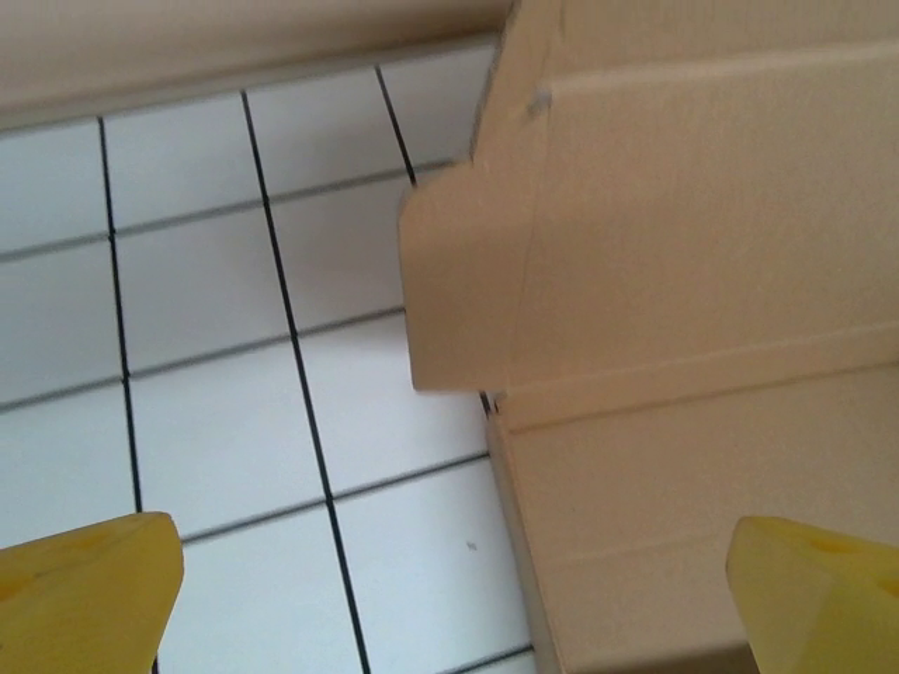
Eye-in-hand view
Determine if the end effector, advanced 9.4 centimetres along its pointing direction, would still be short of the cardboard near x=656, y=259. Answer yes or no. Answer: yes
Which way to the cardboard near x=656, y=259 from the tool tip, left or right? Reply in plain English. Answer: The lateral correction needed for the cardboard near x=656, y=259 is to the right.
